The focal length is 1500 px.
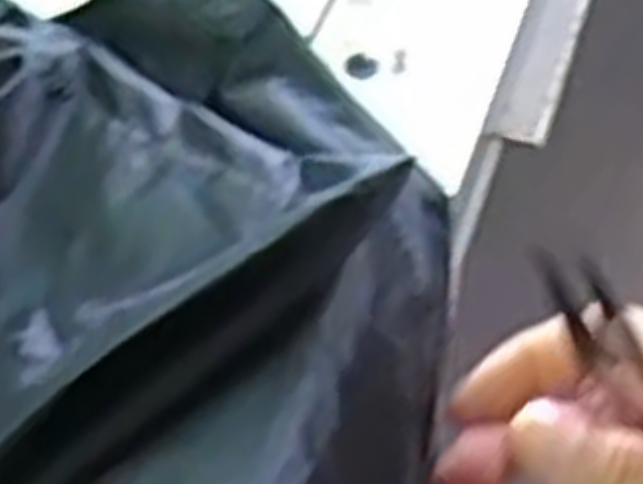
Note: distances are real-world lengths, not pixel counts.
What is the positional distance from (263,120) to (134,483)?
0.103 meters

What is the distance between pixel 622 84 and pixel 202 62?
1.386 meters

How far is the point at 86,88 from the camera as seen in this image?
1.192ft

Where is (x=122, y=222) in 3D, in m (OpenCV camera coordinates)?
(-0.044, -0.004, 0.334)

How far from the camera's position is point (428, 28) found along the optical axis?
15.66 inches

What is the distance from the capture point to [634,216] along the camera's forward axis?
5.013ft

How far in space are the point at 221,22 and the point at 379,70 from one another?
47 millimetres

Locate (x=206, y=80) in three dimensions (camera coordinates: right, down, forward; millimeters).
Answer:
(-28, -39, 361)

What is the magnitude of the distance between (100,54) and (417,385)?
0.374 feet

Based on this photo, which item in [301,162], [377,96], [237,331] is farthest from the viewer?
[377,96]

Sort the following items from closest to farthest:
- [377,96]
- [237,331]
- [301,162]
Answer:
[237,331]
[301,162]
[377,96]

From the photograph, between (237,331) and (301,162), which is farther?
(301,162)

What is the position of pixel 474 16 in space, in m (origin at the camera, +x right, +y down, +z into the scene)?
(0.042, -0.061, 0.403)

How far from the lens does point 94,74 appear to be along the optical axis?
14.39 inches

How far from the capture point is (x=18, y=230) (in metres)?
0.340

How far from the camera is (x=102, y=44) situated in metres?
0.373

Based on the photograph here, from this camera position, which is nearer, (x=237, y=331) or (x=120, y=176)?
(x=237, y=331)

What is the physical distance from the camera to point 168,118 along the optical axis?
35.3 cm

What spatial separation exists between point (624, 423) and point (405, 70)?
0.115 meters

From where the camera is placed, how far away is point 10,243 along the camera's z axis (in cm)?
33.8

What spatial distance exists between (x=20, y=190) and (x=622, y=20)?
146.1cm

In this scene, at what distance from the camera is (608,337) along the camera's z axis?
31.1 cm
